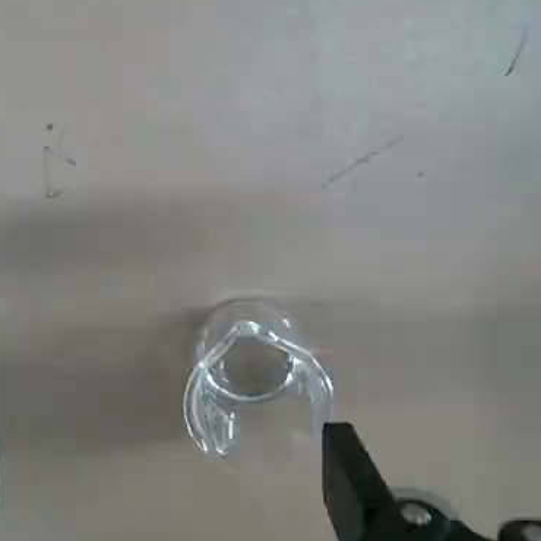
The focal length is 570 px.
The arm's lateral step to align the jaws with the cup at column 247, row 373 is 32 mm to the right.
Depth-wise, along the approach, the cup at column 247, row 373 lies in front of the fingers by 94 mm.
